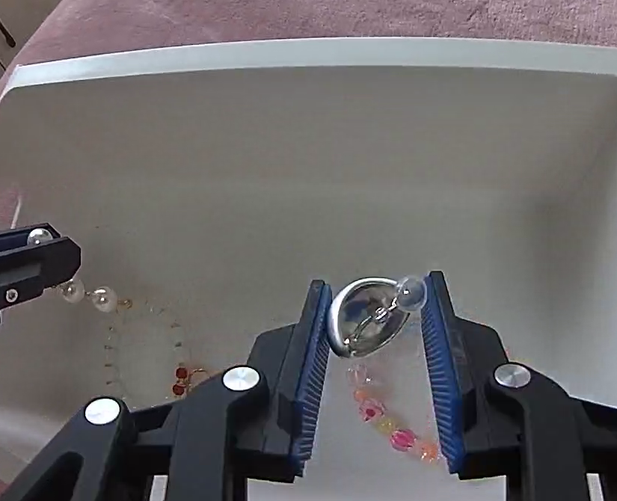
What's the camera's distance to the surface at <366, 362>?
It's 0.212m away.
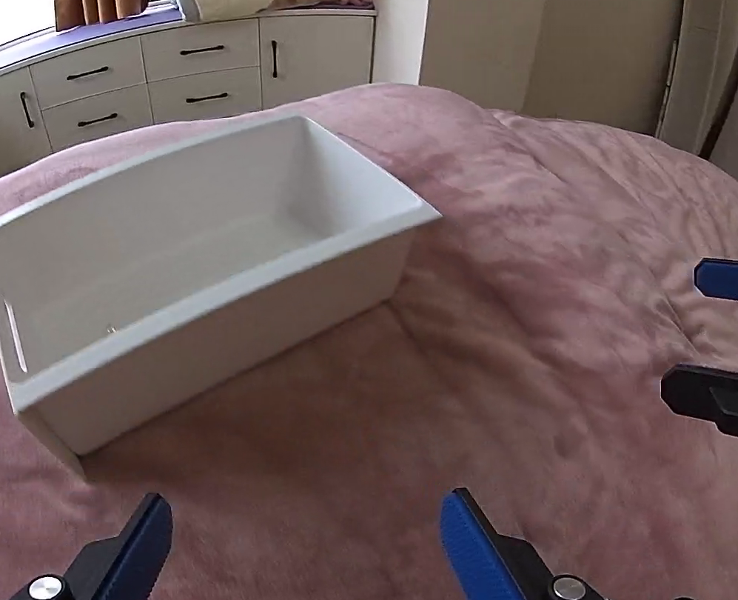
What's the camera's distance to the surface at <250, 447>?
It's 0.271m away.
